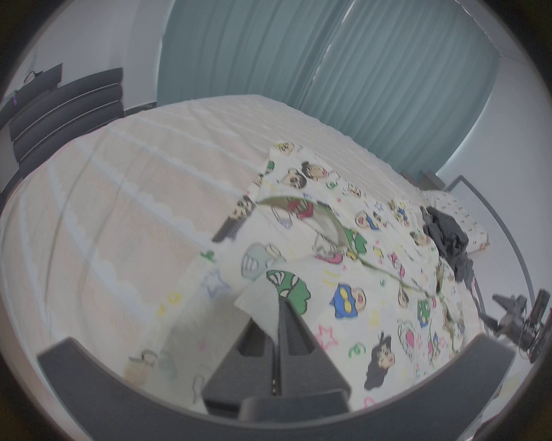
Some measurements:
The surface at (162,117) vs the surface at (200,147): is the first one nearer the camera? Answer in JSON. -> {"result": false}
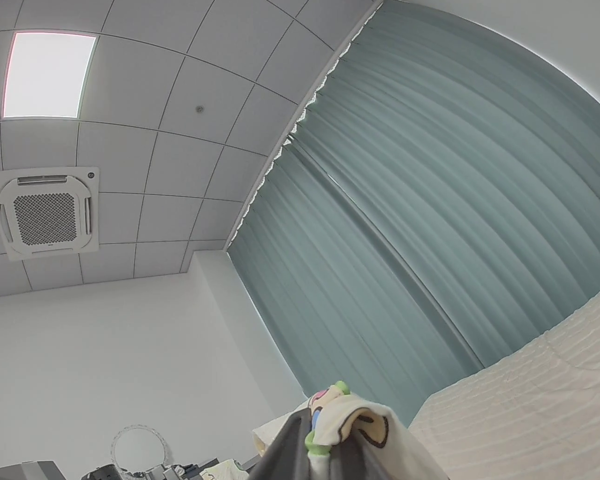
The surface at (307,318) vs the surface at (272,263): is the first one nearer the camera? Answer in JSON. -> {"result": true}
